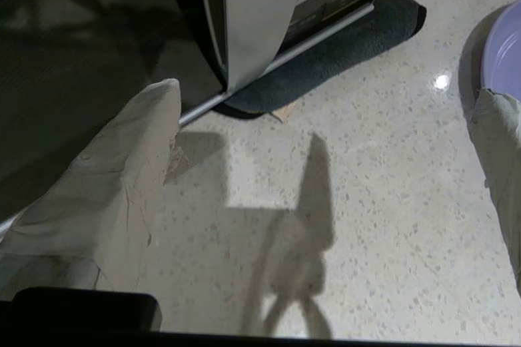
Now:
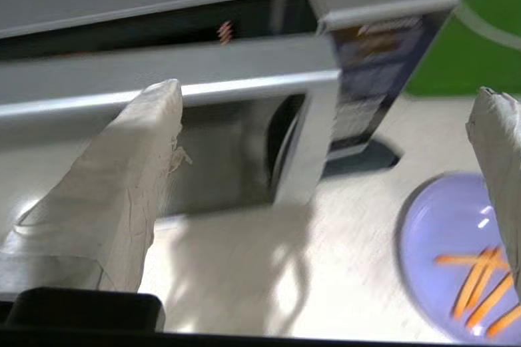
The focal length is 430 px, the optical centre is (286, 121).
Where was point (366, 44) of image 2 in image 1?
out of view
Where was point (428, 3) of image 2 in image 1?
out of view
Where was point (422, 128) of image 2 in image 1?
out of view
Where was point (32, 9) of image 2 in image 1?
out of view
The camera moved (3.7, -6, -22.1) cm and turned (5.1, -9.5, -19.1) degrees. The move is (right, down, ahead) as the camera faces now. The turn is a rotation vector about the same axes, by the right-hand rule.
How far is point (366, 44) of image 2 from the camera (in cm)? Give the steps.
In image 1: out of view, so can't triangulate
Depth ≈ 29.0 cm
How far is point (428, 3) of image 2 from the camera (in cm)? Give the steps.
In image 1: out of view, so can't triangulate
Depth ≈ 27.2 cm
